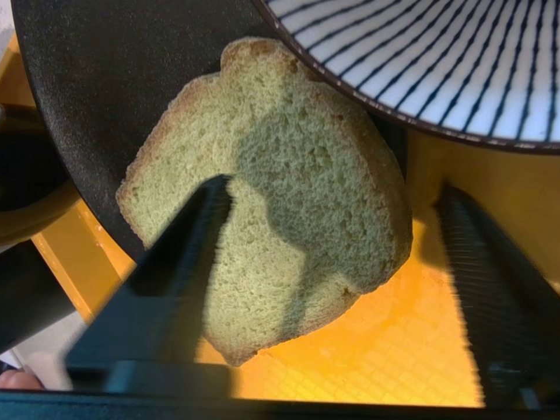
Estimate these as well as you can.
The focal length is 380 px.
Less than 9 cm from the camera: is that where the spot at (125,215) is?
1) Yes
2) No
2
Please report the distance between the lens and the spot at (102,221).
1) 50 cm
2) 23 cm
2
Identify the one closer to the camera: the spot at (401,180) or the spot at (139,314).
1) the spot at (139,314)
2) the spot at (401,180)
1
